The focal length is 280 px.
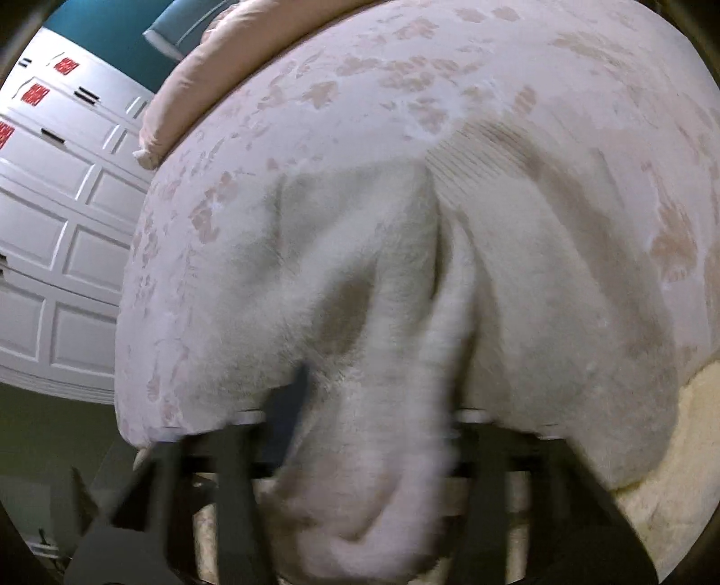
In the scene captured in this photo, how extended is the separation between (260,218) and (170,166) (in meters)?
0.638

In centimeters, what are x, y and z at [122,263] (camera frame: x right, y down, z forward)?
(-123.3, -15.1, 103.9)

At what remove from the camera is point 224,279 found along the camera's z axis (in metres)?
0.290

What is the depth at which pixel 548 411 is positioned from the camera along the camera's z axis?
0.114 metres

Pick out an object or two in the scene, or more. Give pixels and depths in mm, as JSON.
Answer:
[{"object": "garment", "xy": [540, 293], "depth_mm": 131}, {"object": "bed cover", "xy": [450, 68], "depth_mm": 219}]

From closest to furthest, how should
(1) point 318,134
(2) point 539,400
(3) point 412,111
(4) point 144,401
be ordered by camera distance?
(2) point 539,400, (3) point 412,111, (1) point 318,134, (4) point 144,401

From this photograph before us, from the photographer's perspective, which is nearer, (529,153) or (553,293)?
(553,293)

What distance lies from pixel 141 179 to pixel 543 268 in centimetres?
191.0

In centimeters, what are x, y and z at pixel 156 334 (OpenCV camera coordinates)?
(-33.1, 6.8, 36.1)

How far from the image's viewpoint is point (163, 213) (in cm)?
50.2

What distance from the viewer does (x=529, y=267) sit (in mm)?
138

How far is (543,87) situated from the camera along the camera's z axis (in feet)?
0.528

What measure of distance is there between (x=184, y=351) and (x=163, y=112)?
2.684 ft

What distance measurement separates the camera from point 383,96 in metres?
0.251

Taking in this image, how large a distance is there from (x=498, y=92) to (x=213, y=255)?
14.80 inches

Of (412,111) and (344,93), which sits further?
(344,93)

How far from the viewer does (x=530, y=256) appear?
0.139m

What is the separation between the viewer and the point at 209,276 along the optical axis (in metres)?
0.312
